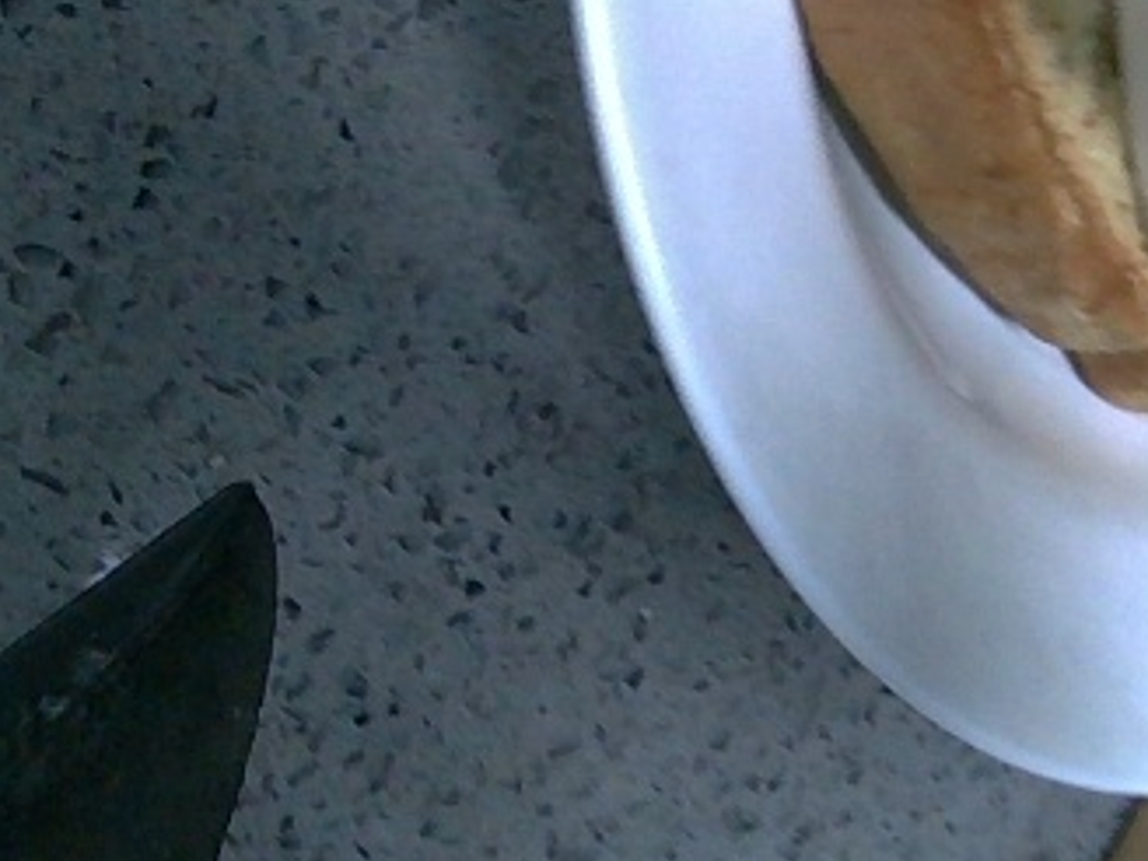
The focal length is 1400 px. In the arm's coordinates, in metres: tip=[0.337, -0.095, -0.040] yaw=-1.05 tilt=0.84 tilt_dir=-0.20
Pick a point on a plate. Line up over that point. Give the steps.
Plate: at (1128, 603)
Where the gripper would land: (530, 495)
Gap right in the picture ≈ 0.066 m
Gap up in the picture ≈ -0.013 m
Picture right, in the arm's axes = (cos(yaw), sin(yaw)) = (cos(-1.05), sin(-1.05)) = (0.498, -0.867)
Picture up, in the arm's axes = (-sin(yaw), cos(yaw)) = (0.867, 0.498)
Move = gap right × picture right + gap up × picture up = 0.066 × (0.498, -0.867) + (-0.013) × (0.867, 0.498) = (0.022, -0.064) m
New position = tip + move = (0.337, -0.095) + (0.022, -0.064) = (0.359, -0.159) m
Length of the move = √(0.022² + (-0.064)²) = 0.068 m
Lined up to begin with (within 0.02 m)? 0.068 ≥ 0.02, so no
